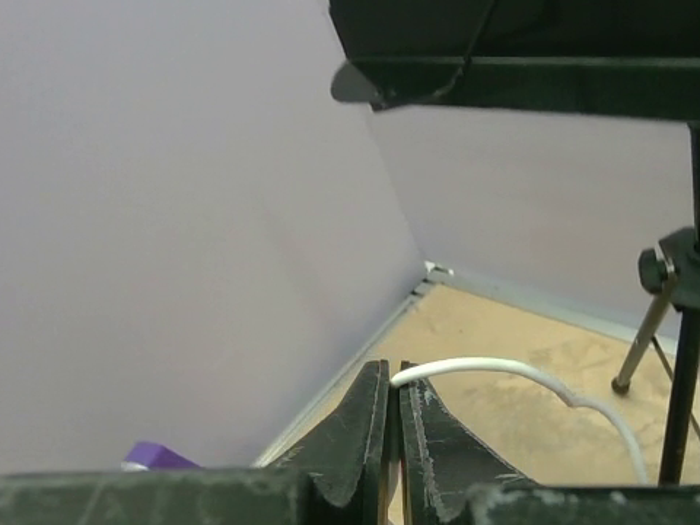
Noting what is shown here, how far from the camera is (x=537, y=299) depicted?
0.751 m

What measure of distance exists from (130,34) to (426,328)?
0.494 metres

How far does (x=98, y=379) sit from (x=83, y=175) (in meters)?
0.217

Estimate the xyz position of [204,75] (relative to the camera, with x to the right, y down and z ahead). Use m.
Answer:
(-0.155, -0.201, 0.649)

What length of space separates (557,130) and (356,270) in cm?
36.6

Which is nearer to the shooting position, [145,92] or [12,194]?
[12,194]

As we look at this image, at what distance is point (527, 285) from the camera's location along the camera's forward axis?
0.771 meters

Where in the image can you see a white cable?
(493, 365)

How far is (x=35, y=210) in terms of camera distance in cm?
57.2

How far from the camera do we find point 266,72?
27.31 inches

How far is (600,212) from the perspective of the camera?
0.604m

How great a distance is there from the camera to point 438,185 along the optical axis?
0.782m

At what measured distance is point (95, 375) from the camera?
2.085 ft

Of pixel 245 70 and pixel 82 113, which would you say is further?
pixel 245 70

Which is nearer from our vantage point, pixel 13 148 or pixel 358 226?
pixel 13 148

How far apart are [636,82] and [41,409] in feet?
2.026

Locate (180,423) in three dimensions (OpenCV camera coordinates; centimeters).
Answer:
(-20.8, 19.8, 71.0)

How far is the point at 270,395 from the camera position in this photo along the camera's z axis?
31.11 inches
